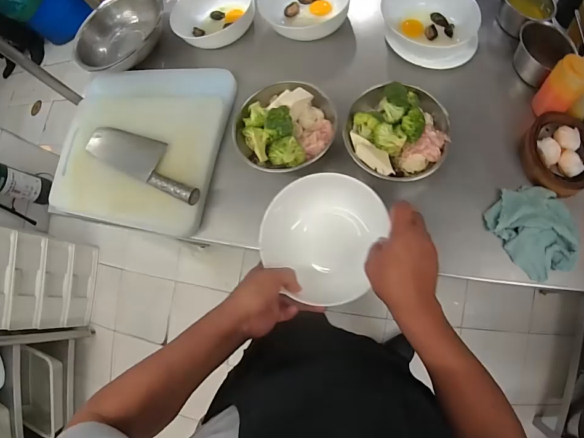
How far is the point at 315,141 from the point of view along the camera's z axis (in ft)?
1.966

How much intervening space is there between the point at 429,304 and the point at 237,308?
23.6 centimetres

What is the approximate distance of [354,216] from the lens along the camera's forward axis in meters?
0.567

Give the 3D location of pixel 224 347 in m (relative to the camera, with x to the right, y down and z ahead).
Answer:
(-0.085, 0.162, 0.455)

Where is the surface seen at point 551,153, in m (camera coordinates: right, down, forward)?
(0.431, -0.110, 0.515)

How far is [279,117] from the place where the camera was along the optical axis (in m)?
0.588

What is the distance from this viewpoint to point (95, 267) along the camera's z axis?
1.591 meters

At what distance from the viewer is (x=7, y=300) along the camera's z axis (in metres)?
1.081

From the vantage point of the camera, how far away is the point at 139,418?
34.2cm

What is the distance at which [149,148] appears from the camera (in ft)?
2.246

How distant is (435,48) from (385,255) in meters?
0.422

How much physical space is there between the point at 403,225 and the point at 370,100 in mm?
264

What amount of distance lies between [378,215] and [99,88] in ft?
2.211

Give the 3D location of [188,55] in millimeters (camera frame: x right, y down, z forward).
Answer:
(-239, -376, 790)

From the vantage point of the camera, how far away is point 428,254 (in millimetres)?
447

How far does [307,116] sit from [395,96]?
15.1 cm

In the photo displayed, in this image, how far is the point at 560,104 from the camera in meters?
0.504
